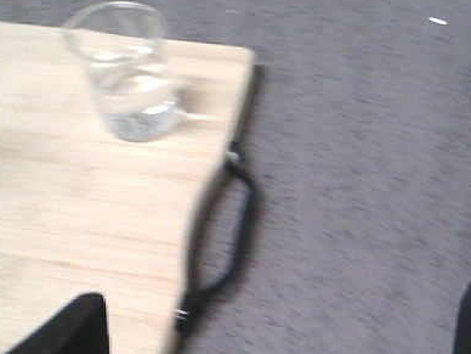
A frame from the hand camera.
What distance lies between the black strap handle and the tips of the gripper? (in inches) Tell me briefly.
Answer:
6.4 in in a straight line.
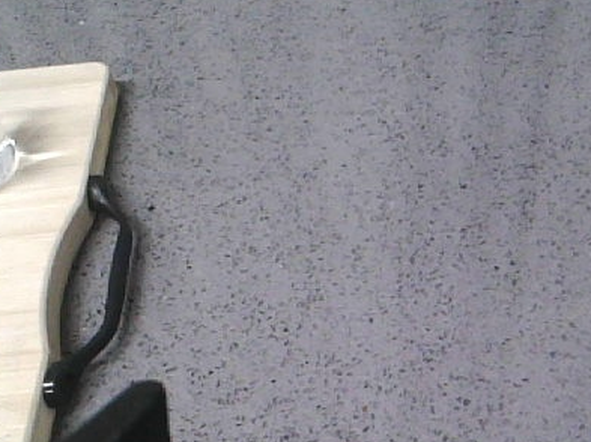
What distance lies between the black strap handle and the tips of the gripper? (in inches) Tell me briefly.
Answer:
8.1 in in a straight line.
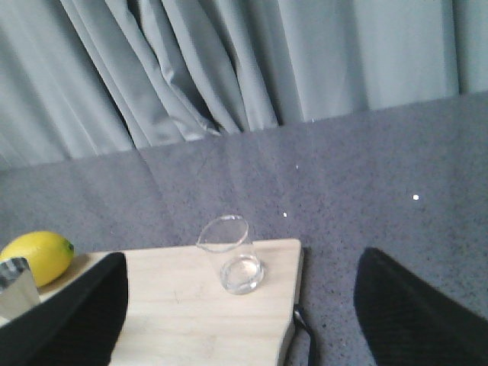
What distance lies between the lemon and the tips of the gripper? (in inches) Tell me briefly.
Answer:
15.6 in in a straight line.
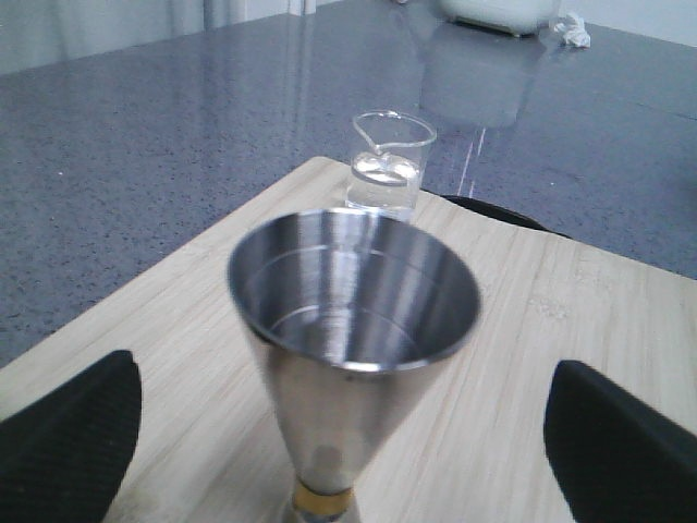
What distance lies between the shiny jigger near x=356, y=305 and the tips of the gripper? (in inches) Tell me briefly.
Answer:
0.9 in in a straight line.
